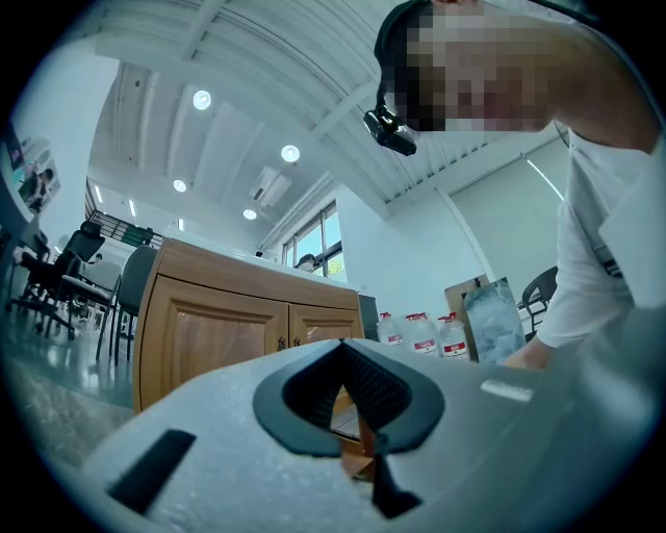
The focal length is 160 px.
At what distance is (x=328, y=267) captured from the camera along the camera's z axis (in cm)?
445.6

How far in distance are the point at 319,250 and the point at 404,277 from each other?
300.9 centimetres

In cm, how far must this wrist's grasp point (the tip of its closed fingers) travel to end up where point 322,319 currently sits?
32.7

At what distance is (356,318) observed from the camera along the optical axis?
524mm

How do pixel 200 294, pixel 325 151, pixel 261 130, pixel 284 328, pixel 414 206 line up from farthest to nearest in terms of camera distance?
pixel 261 130
pixel 414 206
pixel 325 151
pixel 284 328
pixel 200 294

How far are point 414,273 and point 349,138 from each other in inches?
89.02

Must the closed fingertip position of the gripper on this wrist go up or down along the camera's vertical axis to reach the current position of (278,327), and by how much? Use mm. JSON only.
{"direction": "down", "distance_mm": 85}

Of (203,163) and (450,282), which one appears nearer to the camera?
(450,282)

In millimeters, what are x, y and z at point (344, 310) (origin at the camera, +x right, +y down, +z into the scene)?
(27, 151, 498)

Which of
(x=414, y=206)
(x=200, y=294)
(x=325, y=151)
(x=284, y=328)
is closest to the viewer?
(x=200, y=294)

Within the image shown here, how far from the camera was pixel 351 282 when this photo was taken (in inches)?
130.77

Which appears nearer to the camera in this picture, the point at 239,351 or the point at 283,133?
the point at 239,351

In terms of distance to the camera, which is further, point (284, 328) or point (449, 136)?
point (449, 136)

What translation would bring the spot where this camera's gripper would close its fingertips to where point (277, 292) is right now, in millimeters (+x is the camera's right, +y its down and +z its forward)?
(-148, 12, 243)

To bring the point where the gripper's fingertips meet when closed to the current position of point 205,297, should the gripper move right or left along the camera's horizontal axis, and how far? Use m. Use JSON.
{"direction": "left", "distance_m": 0.247}

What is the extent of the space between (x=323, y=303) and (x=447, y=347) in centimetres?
144.7

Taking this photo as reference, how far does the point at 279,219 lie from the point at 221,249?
7.12 m

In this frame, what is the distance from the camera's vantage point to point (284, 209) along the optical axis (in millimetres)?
6419

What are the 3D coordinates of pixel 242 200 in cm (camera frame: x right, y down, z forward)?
(-408.3, -279.2, 597.6)

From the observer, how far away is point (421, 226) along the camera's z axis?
8.213 ft

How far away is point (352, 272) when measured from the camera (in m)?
3.38

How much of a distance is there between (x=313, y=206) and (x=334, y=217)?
3.414ft

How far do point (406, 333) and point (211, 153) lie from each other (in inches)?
296.03

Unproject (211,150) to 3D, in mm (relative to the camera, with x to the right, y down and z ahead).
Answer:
(-4463, -4079, 3972)

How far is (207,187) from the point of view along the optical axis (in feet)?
16.98

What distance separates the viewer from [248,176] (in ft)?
16.70

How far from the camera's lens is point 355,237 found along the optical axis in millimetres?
3587
